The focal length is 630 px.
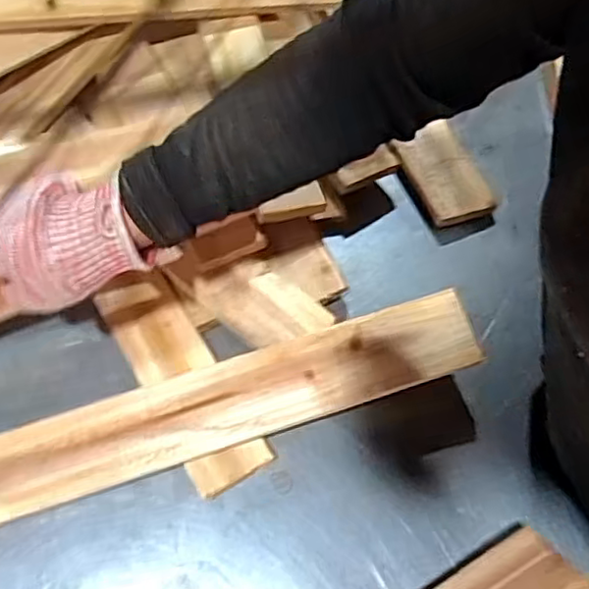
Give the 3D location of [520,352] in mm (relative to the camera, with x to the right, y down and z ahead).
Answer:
(184, 47, 535)

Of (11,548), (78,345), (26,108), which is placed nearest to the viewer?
(11,548)

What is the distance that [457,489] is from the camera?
1.585ft

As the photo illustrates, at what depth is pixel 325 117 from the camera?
0.35m

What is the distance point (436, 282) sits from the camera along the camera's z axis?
567 millimetres

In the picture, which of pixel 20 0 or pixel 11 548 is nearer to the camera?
pixel 11 548

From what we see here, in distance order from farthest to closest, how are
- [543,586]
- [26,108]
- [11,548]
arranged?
[26,108] → [11,548] → [543,586]

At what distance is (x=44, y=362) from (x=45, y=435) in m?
0.08

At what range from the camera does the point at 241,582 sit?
44.7 cm

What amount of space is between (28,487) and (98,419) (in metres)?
0.06

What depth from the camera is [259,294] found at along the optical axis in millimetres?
502

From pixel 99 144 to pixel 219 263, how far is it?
140 mm

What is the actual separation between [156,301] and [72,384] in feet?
0.31

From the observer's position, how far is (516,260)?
1.898 feet

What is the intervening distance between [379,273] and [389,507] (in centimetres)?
19.4

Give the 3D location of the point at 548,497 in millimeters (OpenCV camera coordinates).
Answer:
(186, 148, 488)

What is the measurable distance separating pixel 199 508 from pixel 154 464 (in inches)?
2.02

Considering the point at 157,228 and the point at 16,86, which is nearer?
the point at 157,228

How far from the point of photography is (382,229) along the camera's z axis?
1.917ft

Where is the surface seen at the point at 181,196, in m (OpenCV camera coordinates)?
(-0.069, -0.059, 0.376)

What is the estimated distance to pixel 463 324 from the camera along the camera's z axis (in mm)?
481

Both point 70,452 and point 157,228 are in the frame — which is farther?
point 70,452

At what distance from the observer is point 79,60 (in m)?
0.57
